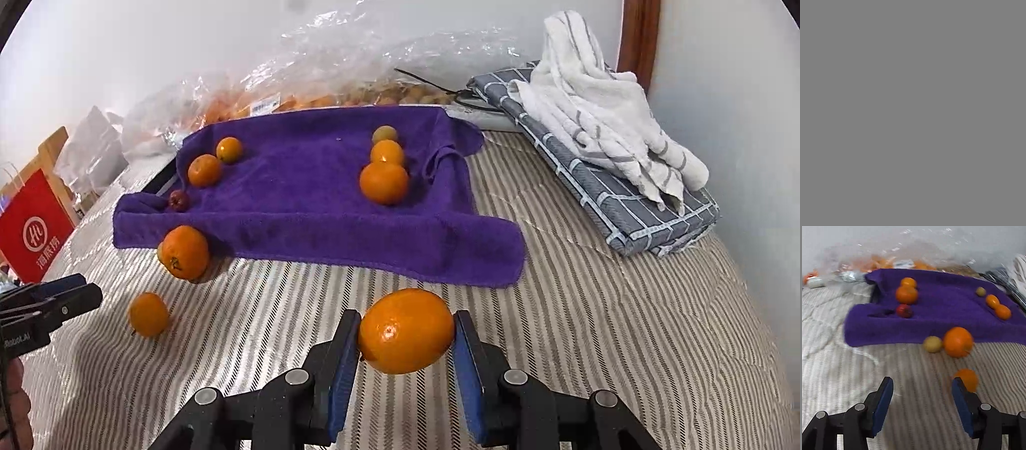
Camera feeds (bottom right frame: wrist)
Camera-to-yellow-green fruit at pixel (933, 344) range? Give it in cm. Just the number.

18.2

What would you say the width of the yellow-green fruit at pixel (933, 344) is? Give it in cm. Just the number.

2.6

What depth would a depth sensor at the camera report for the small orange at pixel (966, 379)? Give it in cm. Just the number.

14.4

